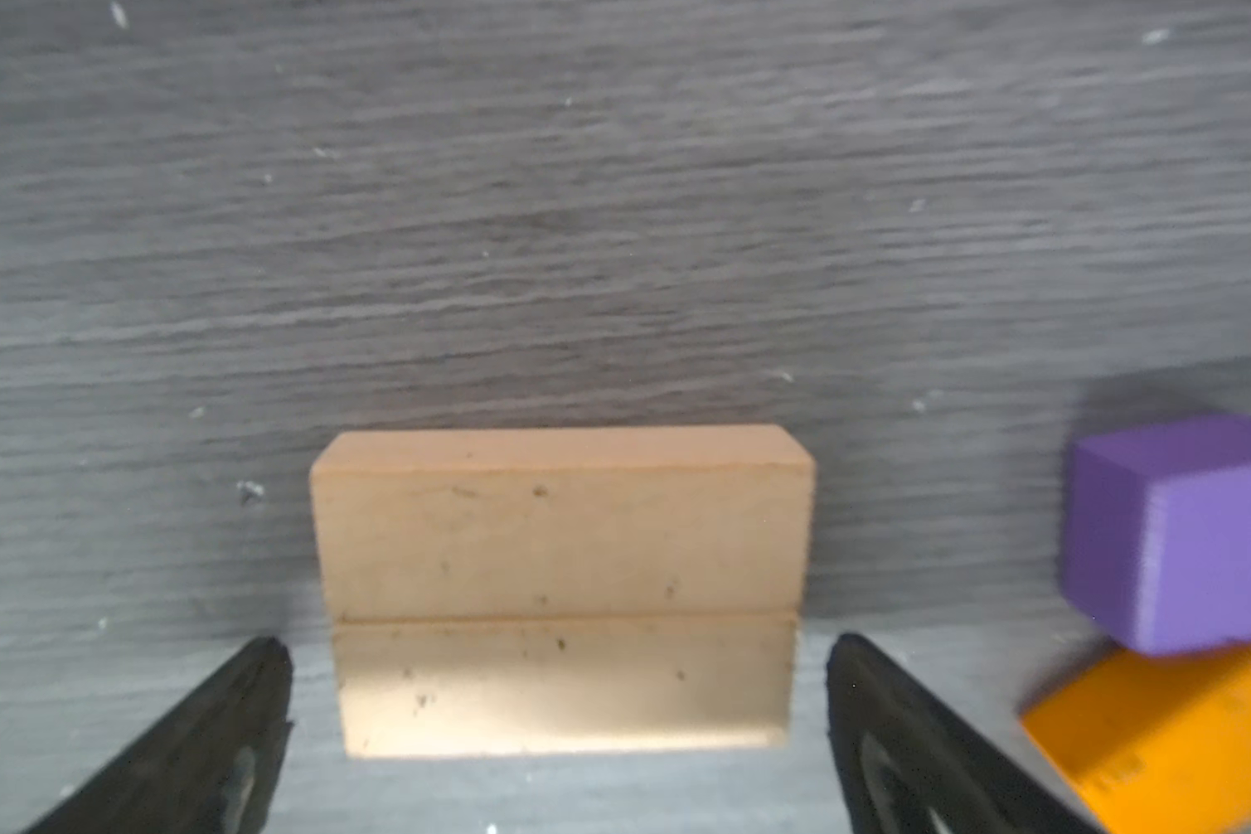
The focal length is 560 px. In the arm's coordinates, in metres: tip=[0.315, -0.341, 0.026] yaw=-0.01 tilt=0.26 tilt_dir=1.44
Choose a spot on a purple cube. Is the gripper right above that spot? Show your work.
Purple cube: pixel (1200, 531)
Spot straight below the gripper: (543, 676)
Offset right in the picture ≈ 0.100 m
Offset up in the picture ≈ 0.027 m
Picture right, in the arm's axes = (cos(yaw), sin(yaw)) = (cos(-0.01), sin(-0.01)) = (1.000, -0.010)
Picture up, in the arm's axes = (-sin(yaw), cos(yaw)) = (0.010, 1.000)
Move = offset right × picture right + offset up × picture up = 0.100 × (1.000, -0.010) + 0.027 × (0.010, 1.000) = (0.100, 0.026) m
Target = tip + move = (0.315, -0.341) + (0.100, 0.026) = (0.415, -0.315) m
Distance to move = √(0.100² + 0.026²) = 0.103 m
Lined up (within 0.02 m)? 0.103 ≥ 0.02, so no
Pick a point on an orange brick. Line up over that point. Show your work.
Orange brick: pixel (1182, 749)
Spot straight below the gripper: (543, 676)
Offset right in the picture ≈ 0.109 m
Offset up in the picture ≈ -0.012 m
Picture right, in the arm's axes = (cos(yaw), sin(yaw)) = (cos(-0.01), sin(-0.01)) = (1.000, -0.010)
Picture up, in the arm's axes = (-sin(yaw), cos(yaw)) = (0.010, 1.000)
Move = offset right × picture right + offset up × picture up = 0.109 × (1.000, -0.010) + (-0.012) × (0.010, 1.000) = (0.109, -0.013) m
Target = tip + move = (0.315, -0.341) + (0.109, -0.013) = (0.424, -0.354) m
Distance to move = √(0.109² + (-0.013)²) = 0.110 m
Lined up already (within 0.02 m)? 0.110 ≥ 0.02, so no
